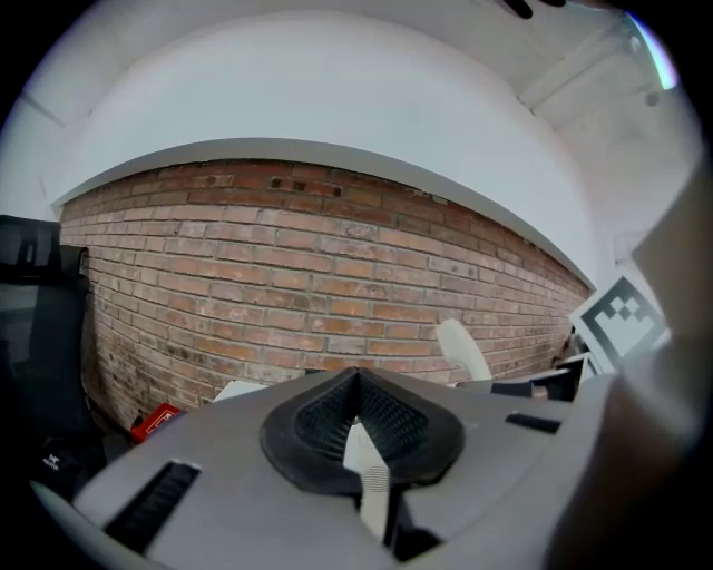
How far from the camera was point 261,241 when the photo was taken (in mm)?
450

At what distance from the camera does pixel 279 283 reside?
460 millimetres

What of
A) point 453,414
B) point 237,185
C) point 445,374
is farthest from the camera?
point 445,374

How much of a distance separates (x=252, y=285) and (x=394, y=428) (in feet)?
1.656

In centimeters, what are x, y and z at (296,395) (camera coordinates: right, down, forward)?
(-2.8, 5.2, 6.8)

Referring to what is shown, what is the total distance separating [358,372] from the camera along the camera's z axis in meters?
0.102

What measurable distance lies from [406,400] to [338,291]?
1.418ft

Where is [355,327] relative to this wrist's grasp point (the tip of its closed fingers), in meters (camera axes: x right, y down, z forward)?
(-0.011, 0.075, 0.390)

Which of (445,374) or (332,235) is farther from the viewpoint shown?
(445,374)

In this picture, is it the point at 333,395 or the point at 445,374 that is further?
the point at 445,374

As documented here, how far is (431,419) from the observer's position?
0.050 metres

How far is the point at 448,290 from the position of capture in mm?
562

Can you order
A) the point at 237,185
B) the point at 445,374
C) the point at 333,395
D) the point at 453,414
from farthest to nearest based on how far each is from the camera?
the point at 445,374 → the point at 237,185 → the point at 333,395 → the point at 453,414

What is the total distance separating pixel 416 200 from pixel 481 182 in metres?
0.230

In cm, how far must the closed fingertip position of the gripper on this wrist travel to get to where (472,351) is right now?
13.1

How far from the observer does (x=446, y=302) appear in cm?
56.1

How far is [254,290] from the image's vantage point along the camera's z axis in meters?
0.446

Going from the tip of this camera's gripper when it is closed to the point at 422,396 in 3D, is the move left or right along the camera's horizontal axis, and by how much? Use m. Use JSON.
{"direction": "right", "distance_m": 0.023}

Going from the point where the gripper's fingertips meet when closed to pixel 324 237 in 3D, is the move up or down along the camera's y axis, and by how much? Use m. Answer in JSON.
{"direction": "up", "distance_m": 0.196}

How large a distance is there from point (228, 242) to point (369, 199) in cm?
45.9

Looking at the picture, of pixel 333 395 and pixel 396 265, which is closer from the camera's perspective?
pixel 333 395

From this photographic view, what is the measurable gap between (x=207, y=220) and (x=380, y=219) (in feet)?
1.846

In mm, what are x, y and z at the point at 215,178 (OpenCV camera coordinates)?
(-482, -366, 415)

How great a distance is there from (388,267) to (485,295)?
45.2 centimetres

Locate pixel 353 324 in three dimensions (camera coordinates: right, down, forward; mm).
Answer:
(-9, 118, 499)

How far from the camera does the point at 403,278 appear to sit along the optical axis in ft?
1.736

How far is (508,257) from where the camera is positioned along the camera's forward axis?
2.065 ft
